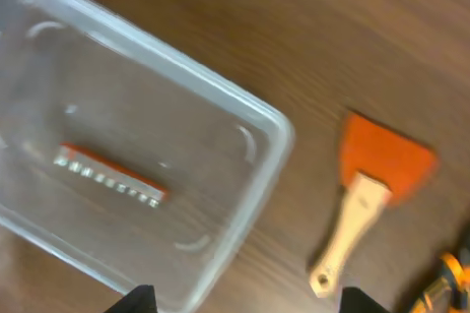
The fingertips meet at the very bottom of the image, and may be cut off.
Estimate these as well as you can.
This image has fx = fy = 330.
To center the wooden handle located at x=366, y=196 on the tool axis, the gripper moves 12.1 cm right and 8.0 cm down.
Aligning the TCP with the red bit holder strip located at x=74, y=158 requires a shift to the left.
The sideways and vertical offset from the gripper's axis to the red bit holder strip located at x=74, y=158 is 18.3 cm left and 5.3 cm down.
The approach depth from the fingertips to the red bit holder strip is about 25.7 cm.
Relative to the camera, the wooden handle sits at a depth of 32.8 cm.
